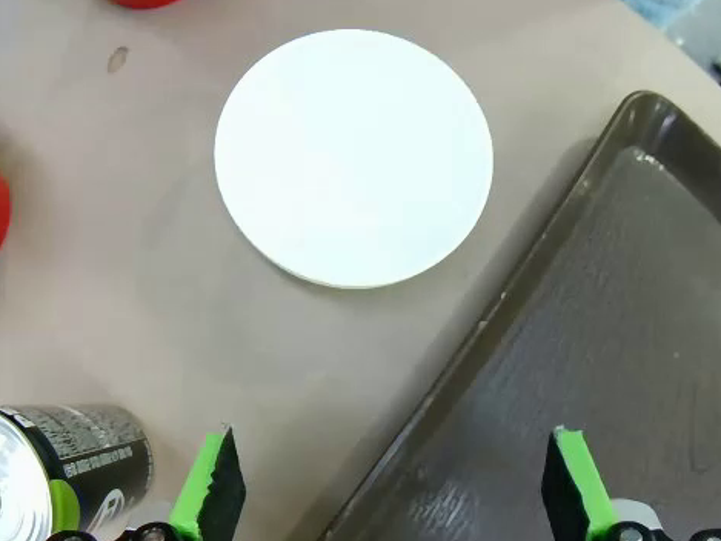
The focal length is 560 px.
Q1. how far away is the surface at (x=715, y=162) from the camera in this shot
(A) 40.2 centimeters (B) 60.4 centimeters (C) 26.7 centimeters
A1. C

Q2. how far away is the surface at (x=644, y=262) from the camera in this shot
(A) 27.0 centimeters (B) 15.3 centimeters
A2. A

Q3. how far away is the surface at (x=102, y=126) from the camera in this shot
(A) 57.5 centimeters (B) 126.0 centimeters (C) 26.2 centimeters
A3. C

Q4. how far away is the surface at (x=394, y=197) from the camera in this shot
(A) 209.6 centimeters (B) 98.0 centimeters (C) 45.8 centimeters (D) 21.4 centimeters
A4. D

